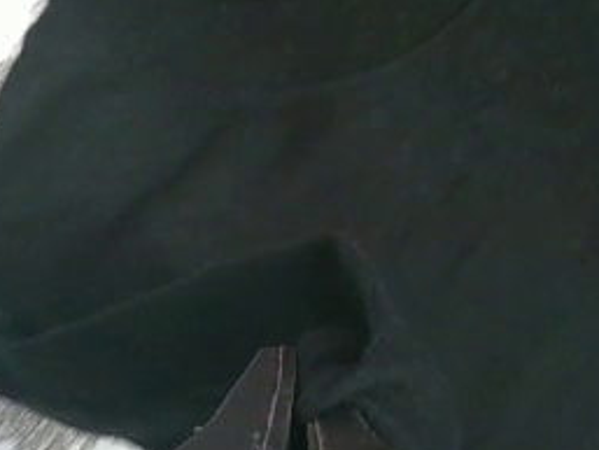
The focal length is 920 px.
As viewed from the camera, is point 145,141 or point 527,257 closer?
point 145,141

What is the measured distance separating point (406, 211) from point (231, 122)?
2.34 inches

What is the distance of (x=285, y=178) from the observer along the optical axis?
27.4 centimetres

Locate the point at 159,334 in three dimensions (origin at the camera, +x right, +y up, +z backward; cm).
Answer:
(-3.4, -2.6, -21.9)

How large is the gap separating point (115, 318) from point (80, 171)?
0.057 metres

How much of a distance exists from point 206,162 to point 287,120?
0.091 feet

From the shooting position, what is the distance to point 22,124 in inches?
10.22

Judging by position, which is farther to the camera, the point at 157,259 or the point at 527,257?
the point at 527,257

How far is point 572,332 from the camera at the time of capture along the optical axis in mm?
290

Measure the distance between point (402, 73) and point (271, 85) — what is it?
0.041 metres

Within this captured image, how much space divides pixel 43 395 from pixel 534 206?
159mm

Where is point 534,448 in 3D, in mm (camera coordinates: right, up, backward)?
(74, -71, -285)

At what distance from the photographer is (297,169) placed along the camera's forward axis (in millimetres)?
275

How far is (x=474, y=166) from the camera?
0.286 metres

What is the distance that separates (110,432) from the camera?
235 millimetres

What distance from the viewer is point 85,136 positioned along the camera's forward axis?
263 mm

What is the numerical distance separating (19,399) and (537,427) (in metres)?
0.157

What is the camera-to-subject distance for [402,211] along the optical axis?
0.922 ft

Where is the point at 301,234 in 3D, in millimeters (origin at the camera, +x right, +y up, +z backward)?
(1, -3, -274)

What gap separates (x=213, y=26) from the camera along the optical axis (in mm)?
271
